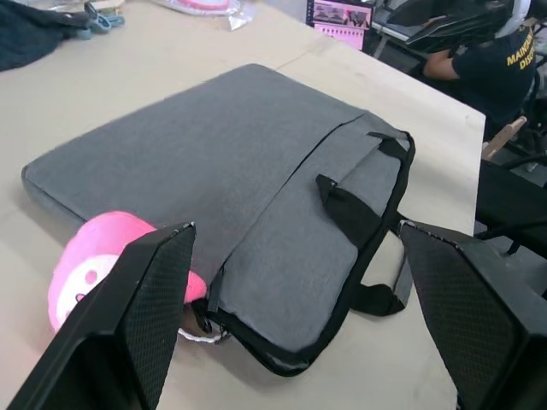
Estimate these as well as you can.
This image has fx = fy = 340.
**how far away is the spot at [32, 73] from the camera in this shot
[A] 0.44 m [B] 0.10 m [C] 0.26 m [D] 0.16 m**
[A] 0.44 m

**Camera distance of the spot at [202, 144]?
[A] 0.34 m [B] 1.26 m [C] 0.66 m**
[A] 0.34 m

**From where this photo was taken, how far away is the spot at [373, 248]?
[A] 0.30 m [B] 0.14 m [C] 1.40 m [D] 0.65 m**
[A] 0.30 m

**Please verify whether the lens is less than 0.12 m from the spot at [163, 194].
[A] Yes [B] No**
[B] No

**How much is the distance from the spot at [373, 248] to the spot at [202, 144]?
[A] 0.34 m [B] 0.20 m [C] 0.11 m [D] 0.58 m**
[B] 0.20 m

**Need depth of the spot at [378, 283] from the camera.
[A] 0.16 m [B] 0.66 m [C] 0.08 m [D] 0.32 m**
[D] 0.32 m

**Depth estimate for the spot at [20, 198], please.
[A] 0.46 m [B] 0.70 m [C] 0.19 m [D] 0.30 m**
[D] 0.30 m

